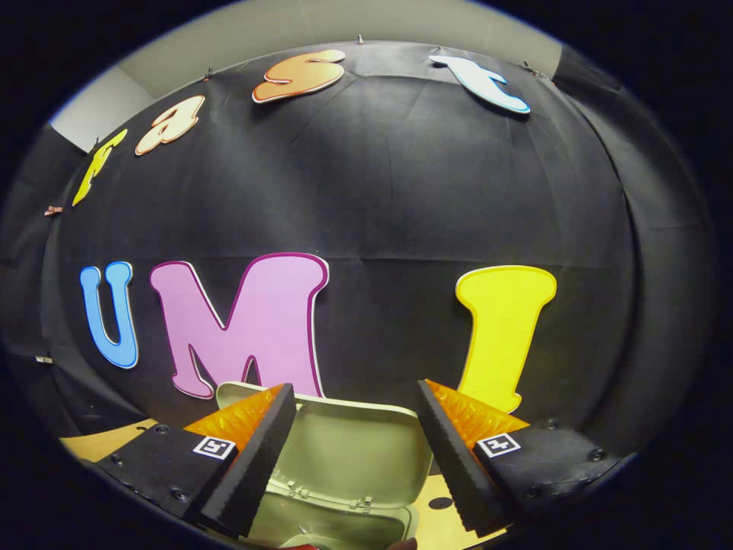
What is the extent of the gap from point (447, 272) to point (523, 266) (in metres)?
0.11

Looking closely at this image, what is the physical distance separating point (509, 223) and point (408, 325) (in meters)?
0.21

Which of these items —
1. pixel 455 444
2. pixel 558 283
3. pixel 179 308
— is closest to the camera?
pixel 455 444

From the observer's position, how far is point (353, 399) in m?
0.31

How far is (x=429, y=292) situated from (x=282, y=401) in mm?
231

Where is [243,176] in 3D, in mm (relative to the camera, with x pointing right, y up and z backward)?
(-191, 178, -322)

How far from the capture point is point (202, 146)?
0.33 meters

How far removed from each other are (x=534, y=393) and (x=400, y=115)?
0.56 m

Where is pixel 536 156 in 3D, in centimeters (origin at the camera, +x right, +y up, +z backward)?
(29.3, 23.0, -29.3)

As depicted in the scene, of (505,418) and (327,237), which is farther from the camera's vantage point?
(327,237)

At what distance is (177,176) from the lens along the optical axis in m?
0.33

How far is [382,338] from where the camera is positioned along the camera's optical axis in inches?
11.96

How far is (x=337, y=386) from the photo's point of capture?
12.21 inches

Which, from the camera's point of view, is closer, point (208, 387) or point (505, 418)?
point (505, 418)

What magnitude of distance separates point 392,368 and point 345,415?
184 millimetres

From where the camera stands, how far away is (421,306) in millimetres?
300

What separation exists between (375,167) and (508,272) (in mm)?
239

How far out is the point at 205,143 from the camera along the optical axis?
33.2 cm

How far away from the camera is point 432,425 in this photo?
9.8 cm

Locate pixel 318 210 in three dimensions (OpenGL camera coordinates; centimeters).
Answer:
(-6.2, 9.8, -31.1)

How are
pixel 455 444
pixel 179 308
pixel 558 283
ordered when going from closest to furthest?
1. pixel 455 444
2. pixel 558 283
3. pixel 179 308

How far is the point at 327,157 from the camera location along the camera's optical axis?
312 millimetres
